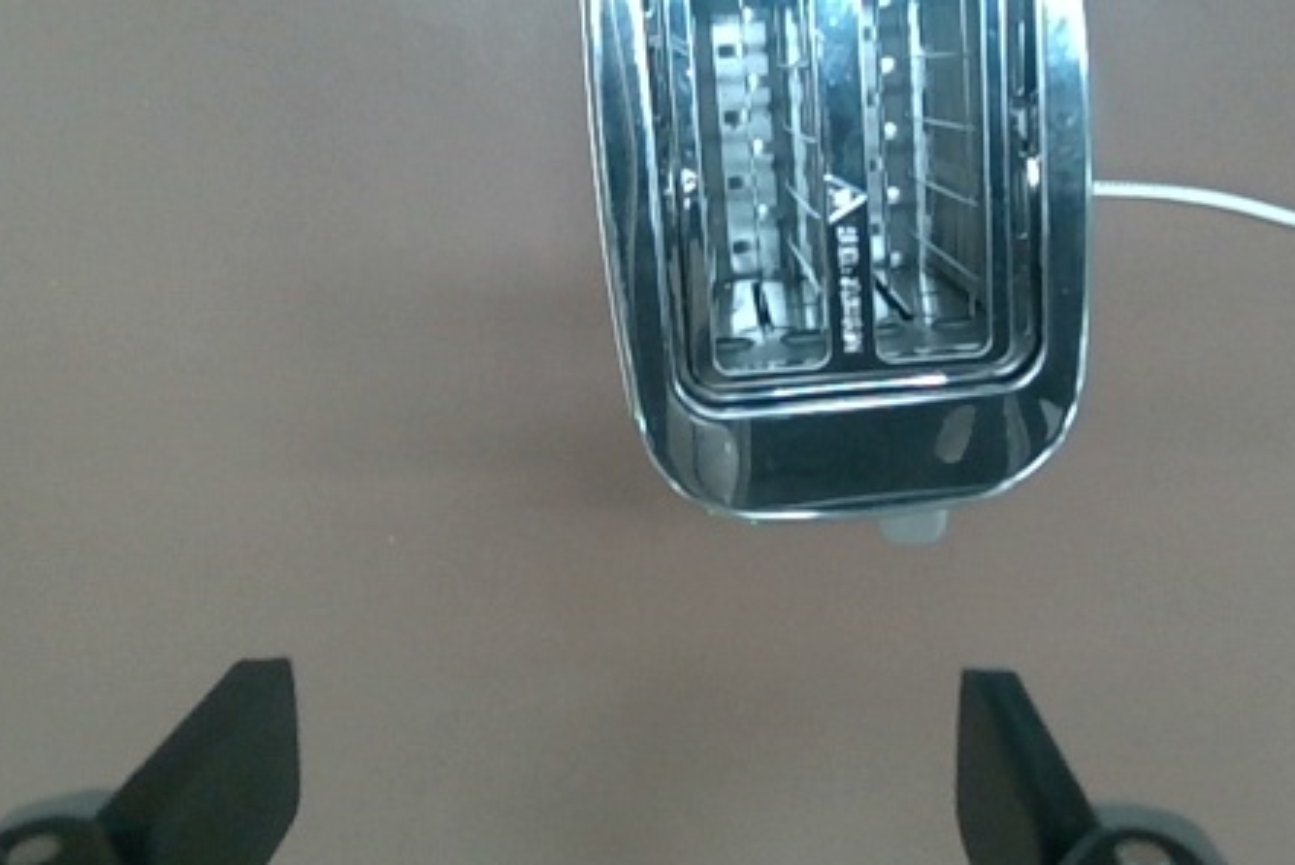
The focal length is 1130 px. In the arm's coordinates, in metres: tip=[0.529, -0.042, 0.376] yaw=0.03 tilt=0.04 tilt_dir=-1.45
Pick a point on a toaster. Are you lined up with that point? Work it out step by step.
Toaster: at (836, 106)
Going straight down, the gripper lands at: (669, 375)
Offset right in the image: about 0.053 m
Offset up in the image: about 0.084 m
Image right, in the arm's axes = (cos(yaw), sin(yaw)) = (cos(0.03), sin(0.03)) = (1.000, 0.030)
Image up, in the arm's axes = (-sin(yaw), cos(yaw)) = (-0.030, 1.000)
Move = offset right * image right + offset up * image up = 0.053 * (1.000, 0.030) + 0.084 * (-0.030, 1.000) = (0.050, 0.086) m
New position = tip + move = (0.529, -0.042) + (0.050, 0.086) = (0.579, 0.044) m
Length of the move = sqrt(0.050^2 + 0.086^2) = 0.099 m
Lined up (within 0.02 m)? 0.099 >= 0.02, so no
